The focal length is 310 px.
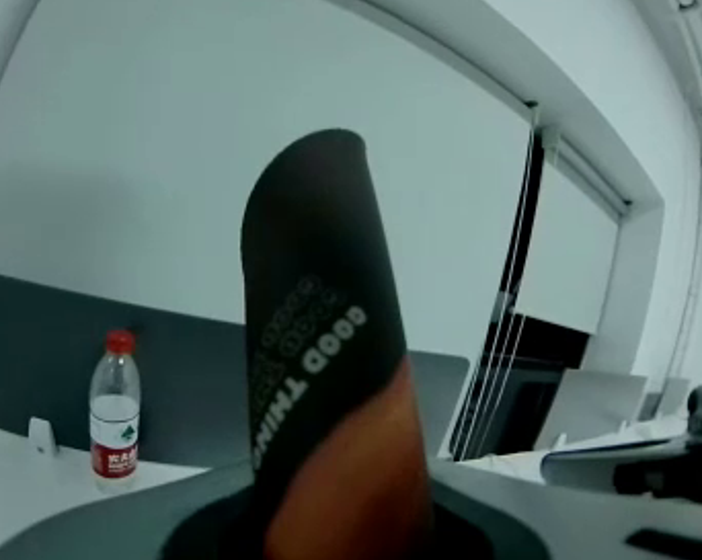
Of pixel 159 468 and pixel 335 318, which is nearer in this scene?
pixel 335 318

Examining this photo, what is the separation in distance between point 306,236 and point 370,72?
70.2 centimetres

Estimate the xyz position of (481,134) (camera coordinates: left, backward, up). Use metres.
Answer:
(-0.352, -0.756, 0.394)

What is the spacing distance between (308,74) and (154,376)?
62.1cm

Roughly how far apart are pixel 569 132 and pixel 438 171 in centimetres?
65.5

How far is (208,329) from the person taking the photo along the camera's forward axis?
1.254ft

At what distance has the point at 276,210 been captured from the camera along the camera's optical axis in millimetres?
94

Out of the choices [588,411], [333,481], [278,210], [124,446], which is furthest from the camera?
[588,411]

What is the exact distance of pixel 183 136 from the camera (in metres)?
0.496

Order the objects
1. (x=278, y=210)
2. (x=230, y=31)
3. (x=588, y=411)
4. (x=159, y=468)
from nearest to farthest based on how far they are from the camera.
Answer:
(x=278, y=210), (x=159, y=468), (x=230, y=31), (x=588, y=411)

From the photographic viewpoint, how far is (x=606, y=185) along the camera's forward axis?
1.107 m

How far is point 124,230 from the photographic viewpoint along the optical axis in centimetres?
47.5

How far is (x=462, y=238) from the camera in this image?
76.3cm

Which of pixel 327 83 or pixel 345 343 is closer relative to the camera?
pixel 345 343

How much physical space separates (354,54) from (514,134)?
1.710 feet

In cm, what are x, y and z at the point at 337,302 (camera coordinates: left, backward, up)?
(0.3, -8.0, -0.6)

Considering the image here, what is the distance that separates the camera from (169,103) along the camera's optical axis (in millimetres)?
477

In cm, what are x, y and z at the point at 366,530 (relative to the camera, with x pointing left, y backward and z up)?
(-0.4, -6.3, -6.1)

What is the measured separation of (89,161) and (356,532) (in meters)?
0.663

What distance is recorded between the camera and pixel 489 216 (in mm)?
793

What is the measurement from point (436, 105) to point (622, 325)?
4.229 ft

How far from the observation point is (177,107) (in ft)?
1.586

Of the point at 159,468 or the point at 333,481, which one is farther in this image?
the point at 159,468
